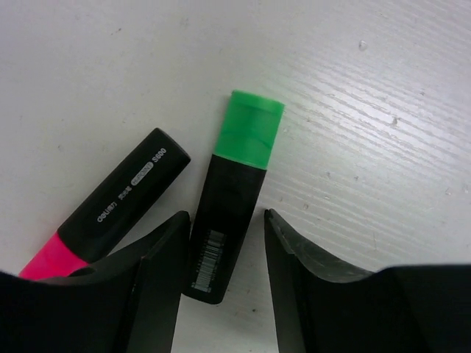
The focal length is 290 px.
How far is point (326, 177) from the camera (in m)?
0.148
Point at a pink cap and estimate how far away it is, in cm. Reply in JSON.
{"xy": [53, 260], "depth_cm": 14.1}
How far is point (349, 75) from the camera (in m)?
0.143
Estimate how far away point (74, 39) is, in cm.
14.7
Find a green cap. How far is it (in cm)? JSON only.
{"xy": [250, 131], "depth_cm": 13.5}
